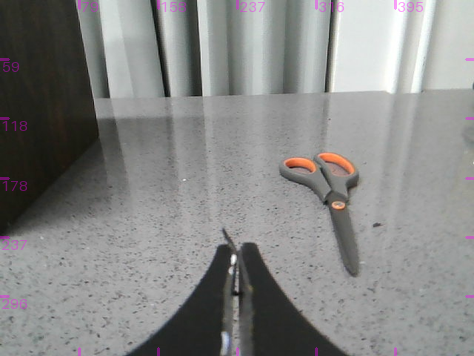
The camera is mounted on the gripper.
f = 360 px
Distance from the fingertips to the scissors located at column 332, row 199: 21.5 cm.
